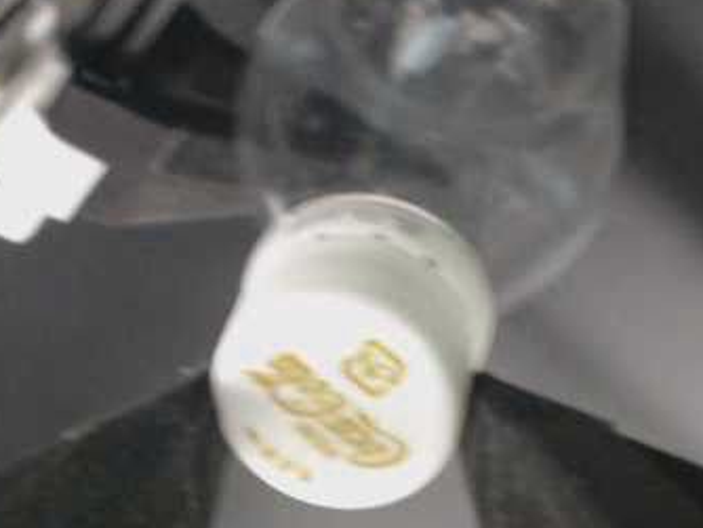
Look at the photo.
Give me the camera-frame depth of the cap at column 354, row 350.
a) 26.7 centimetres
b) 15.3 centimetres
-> b
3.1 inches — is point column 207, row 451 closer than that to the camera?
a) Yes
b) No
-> b
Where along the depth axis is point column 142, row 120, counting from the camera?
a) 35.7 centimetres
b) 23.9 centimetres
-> b
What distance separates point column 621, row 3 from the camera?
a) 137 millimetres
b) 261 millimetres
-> b
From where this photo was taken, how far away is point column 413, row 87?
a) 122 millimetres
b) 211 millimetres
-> b
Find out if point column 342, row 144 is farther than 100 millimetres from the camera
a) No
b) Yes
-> b
